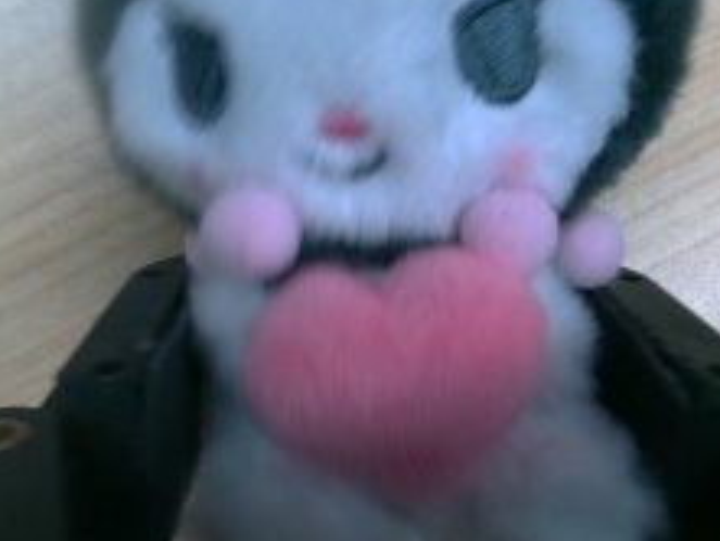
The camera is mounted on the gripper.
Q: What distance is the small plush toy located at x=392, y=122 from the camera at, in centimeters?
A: 6.6 cm
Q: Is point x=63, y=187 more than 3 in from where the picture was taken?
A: yes
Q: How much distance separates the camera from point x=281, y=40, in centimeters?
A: 7.7 cm
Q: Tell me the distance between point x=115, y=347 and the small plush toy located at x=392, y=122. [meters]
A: 0.036 m
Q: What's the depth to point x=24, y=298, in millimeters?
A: 113 mm
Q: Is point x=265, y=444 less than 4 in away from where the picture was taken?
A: yes
